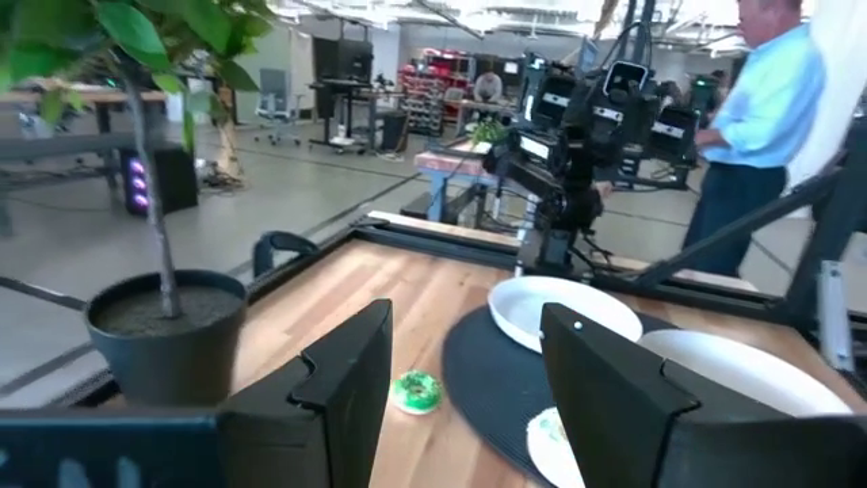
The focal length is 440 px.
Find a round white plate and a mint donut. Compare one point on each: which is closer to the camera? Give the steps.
Round white plate: at (519, 297), depth ≈ 63.8 cm
Mint donut: at (416, 391), depth ≈ 41.7 cm
Depths: 41.7 < 63.8
Closer: mint donut
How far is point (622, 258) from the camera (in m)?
0.83
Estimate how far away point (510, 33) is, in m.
4.30
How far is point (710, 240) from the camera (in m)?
0.68
